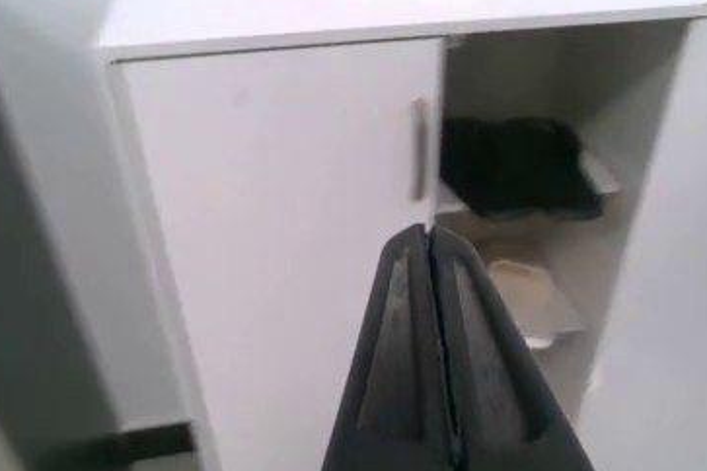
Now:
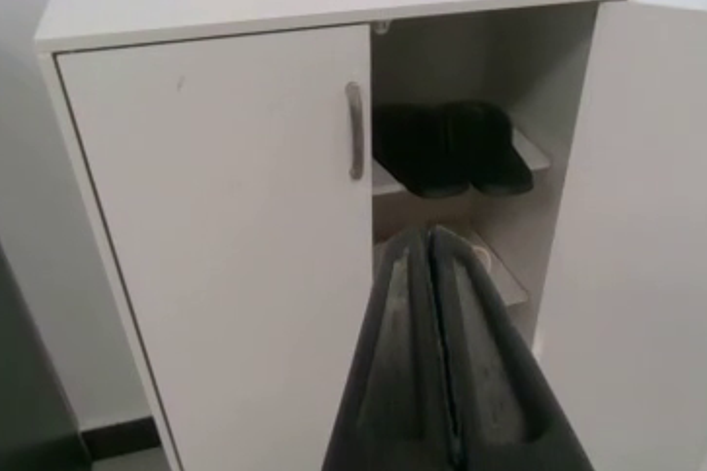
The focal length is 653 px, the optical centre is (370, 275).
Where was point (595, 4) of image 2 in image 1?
[685, 22]
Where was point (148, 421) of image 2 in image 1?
[187, 424]
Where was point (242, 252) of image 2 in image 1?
[295, 268]
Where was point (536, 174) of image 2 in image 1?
[605, 198]
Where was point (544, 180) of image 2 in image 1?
[613, 204]
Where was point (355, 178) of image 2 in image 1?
[416, 197]
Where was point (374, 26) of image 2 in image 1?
[448, 40]
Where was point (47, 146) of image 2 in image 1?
[104, 148]
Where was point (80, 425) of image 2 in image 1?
[123, 425]
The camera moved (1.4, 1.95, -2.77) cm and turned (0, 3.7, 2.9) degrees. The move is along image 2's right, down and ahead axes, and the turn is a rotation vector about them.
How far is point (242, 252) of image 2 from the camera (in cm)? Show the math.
Match in image 1: (295, 268)
Lens distortion: small
Without the rotation = (295, 268) rotated by (0, -3.7, -2.9) degrees = (252, 273)
Disparity in y = 273 - 252 = 21 px
Pixels from centre = 273 - 275 = -2 px
Depth = (focal length * move down - pixels from centre * move ahead) / disparity = (653 * 1.95 - (-2) * (-2.77)) / 21 = (1273.35 - 5.54) / 21 = 1267.81 / 21 = 60.4 cm
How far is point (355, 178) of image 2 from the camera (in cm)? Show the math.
Match in image 1: (416, 197)
Lens distortion: small
Without the rotation = (416, 197) rotated by (0, -3.7, -2.9) degrees = (370, 196)
Disparity in y = 196 - 178 = 18 px
Pixels from centre = 196 - 275 = -79 px
Depth = (focal length * move down - pixels from centre * move ahead) / disparity = (653 * 1.95 - (-79) * (-2.77)) / 18 = (1273.35 - 218.83) / 18 = 1054.52 / 18 = 58.6 cm
